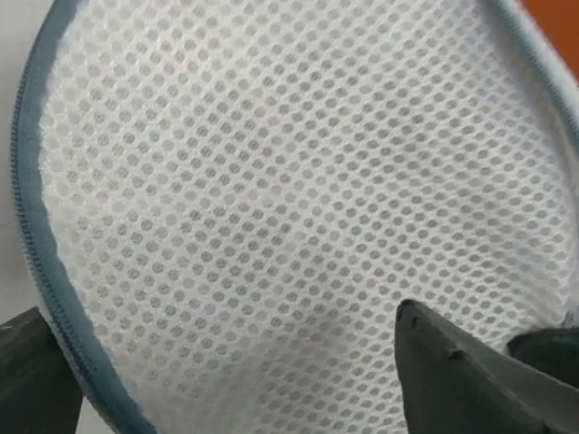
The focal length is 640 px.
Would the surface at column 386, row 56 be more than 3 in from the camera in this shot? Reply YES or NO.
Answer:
YES
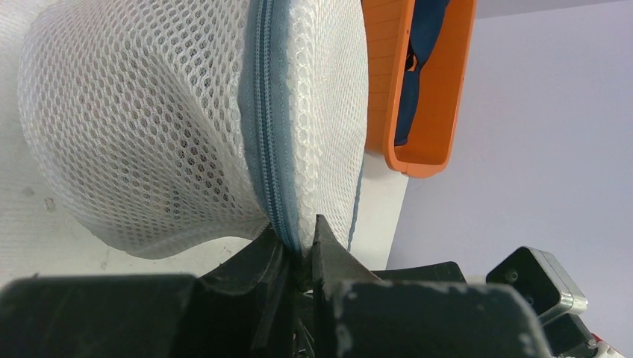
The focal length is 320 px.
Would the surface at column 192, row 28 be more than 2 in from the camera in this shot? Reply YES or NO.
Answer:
YES
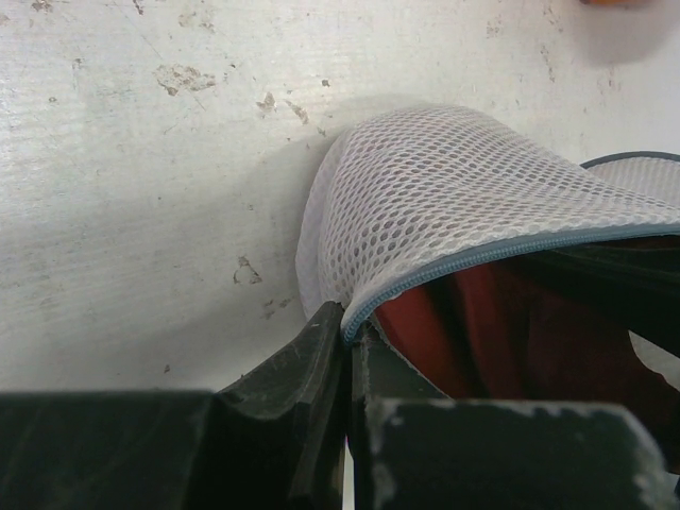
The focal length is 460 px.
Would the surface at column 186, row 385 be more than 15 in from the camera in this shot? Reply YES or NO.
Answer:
NO
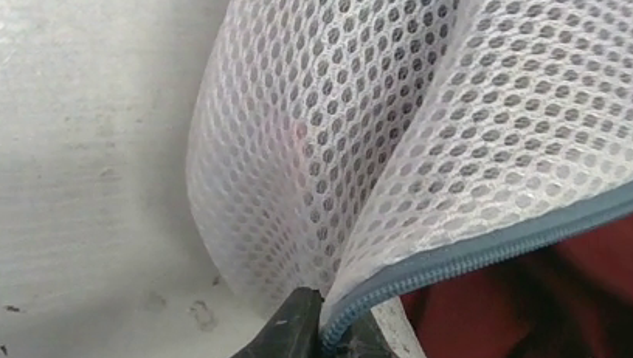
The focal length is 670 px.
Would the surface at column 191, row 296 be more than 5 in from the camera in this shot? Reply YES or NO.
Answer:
YES
